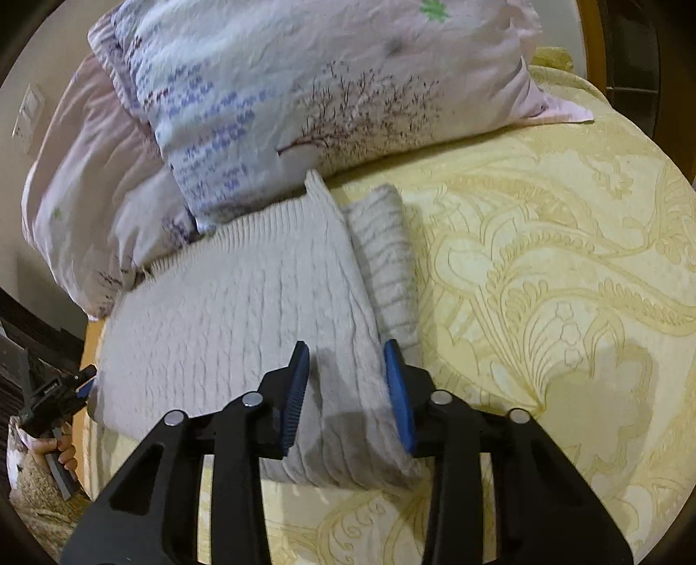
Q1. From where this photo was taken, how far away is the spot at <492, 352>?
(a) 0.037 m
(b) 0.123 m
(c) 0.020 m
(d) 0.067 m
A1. (b)

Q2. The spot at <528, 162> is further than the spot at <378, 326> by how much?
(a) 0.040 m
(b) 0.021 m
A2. (a)

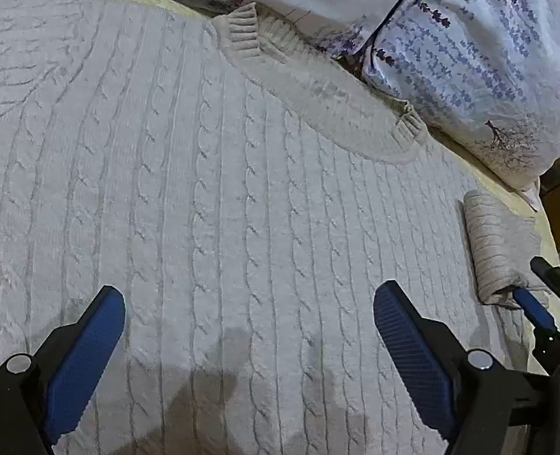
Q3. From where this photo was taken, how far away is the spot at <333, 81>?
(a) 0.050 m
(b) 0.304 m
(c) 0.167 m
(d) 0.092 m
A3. (b)

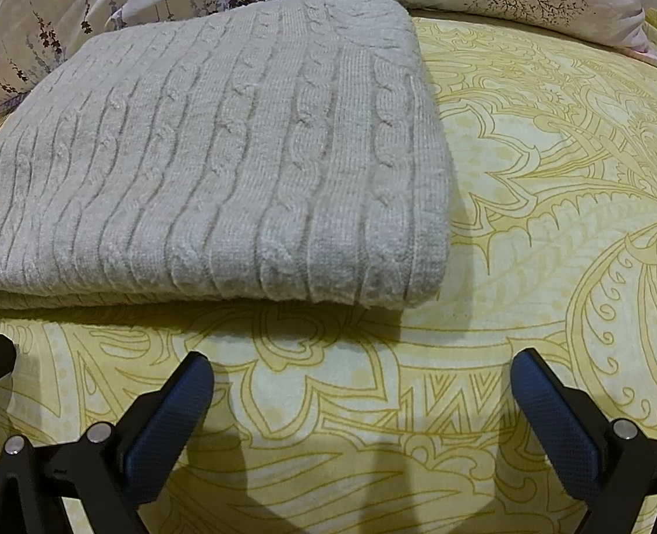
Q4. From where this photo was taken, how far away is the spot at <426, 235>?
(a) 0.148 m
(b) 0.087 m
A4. (b)

